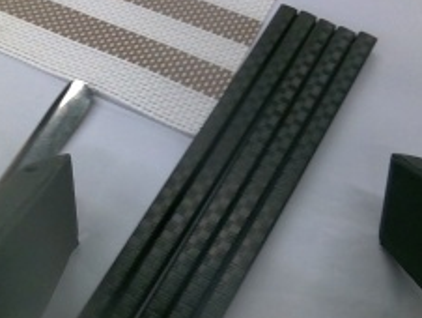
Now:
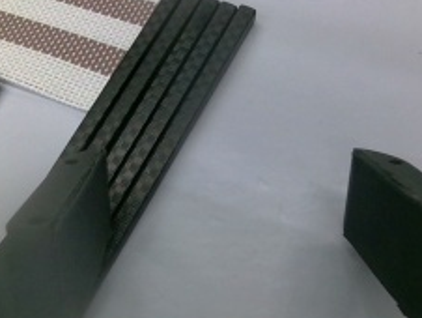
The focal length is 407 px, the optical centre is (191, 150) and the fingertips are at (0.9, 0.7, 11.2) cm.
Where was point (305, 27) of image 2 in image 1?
out of view
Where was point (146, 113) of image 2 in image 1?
[261, 144]
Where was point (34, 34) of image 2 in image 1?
[129, 45]
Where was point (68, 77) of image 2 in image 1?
[167, 95]
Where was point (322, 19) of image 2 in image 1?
out of view
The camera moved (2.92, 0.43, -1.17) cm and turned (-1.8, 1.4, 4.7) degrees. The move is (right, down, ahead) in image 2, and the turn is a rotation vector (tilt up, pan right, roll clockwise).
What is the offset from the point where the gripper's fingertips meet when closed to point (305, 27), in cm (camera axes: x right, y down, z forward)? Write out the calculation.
Match in image 1: out of view, so can't triangulate
Estimated depth ≈ 13.9 cm
Right of the camera = (x - centre x) * depth / focal length = (305 - 191) * 13.9 / 407 = 3.9 cm
Down from the camera = (y - centre y) * depth / focal length = (27 - 150) * 13.9 / 407 = -4.2 cm
From the fingertips = (right, down, depth) - fingertips = (3.9, -4.2, 13.9) - (0.9, 0.7, 11.2) = (3.0, -4.9, 2.7) cm
If I closed now, would that point be between the fingertips? no
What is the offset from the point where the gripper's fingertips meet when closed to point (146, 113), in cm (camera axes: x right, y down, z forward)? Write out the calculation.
Match in image 1: (261, 144)
Lens distortion: small
With the camera's turn undone = (261, 144) rotated by (1.8, -1.4, -4.7) degrees = (250, 126)
Parallax in x = 250 - 146 = 104 px
Pixels from centre = 250 - 191 = 59 px
Depth = (focal length * move right - pixels from centre * move ahead) / parallax = (407 * 2.92 - 59 * (-1.17)) / 104 = (1188.44 - (-69.03)) / 104 = 1257.47 / 104 = 12.1 cm
Right of the camera = (x - centre x) * depth / focal length = (146 - 191) * 12.1 / 407 = -1.3 cm
Down from the camera = (y - centre y) * depth / focal length = (113 - 150) * 12.1 / 407 = -1.1 cm
From the fingertips = (right, down, depth) - fingertips = (-1.3, -1.1, 12.1) - (0.9, 0.7, 11.2) = (-2.2, -1.8, 0.9) cm
If I closed now, would that point be between the fingertips? maybe
